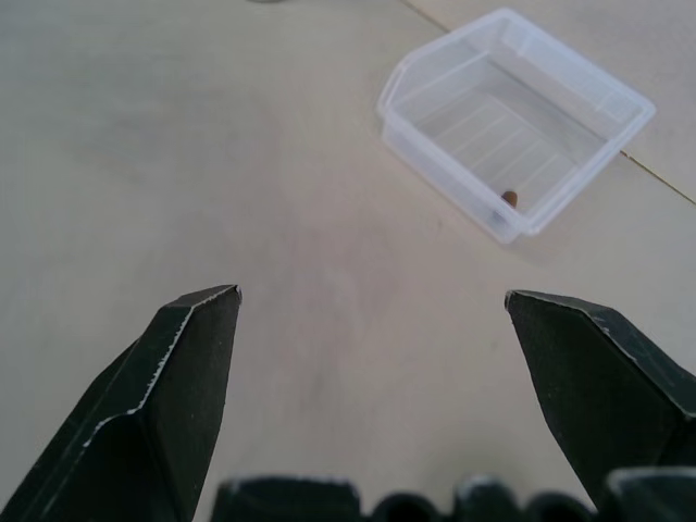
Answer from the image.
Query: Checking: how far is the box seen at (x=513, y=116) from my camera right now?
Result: Its depth is about 27.8 centimetres.
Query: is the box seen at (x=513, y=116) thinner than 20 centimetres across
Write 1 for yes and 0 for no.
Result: 1
